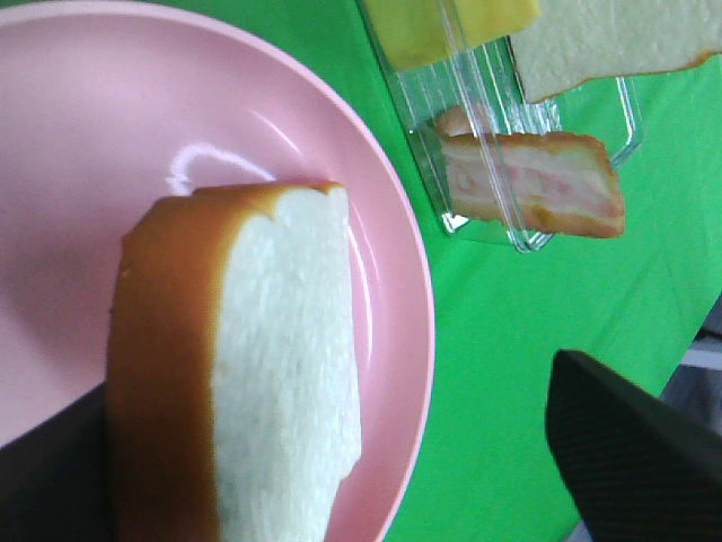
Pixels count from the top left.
Please report the distance between the lens and the spot at pixel (569, 295). Reply in plain English.
About 36.4 cm.

In three-dimensional space, how far apart are the spot at pixel (53, 66) and the spot at pixel (382, 53)? Reply in plain English.
~14.2 cm

What's the range from the camera to the spot at pixel (422, 28)? Reply in plain English.
I'd estimate 23.0 cm.

Work out how far the spot at pixel (581, 295) is from the camera's viewpoint. Reply in plain English.
It's 37.4 cm away.

